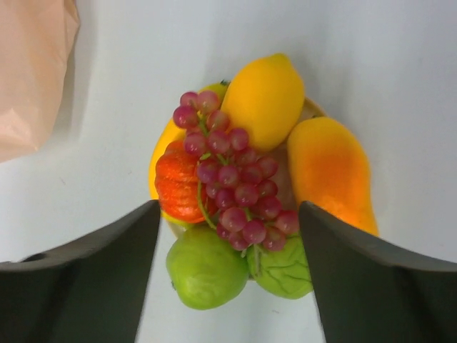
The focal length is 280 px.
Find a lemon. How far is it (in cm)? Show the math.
Pixel: (264, 100)
Opposite edges: (239, 127), (296, 72)
Size in the image = sqrt((296 - 239)^2 + (127 - 72)^2) = 79 px
True size: about 6.4 cm
Depth = focal length * true size / size in the image = 280 * 6.4 / 79 = 22.7 cm
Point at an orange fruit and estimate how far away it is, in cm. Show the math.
Pixel: (332, 171)
Opposite edges: (292, 184), (369, 173)
Size in the image = sqrt((369 - 292)^2 + (184 - 173)^2) = 78 px
True size: about 5.9 cm
Depth = focal length * true size / size in the image = 280 * 5.9 / 78 = 21.2 cm
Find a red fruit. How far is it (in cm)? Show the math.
Pixel: (178, 189)
Opposite edges: (173, 141), (181, 220)
Size in the image = sqrt((181 - 173)^2 + (220 - 141)^2) = 79 px
True size: about 7.3 cm
Depth = focal length * true size / size in the image = 280 * 7.3 / 79 = 25.9 cm
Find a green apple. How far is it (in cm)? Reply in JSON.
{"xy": [206, 268], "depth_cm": 24.2}
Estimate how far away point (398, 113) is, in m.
0.245
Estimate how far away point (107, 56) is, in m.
0.349
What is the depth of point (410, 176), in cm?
24.7
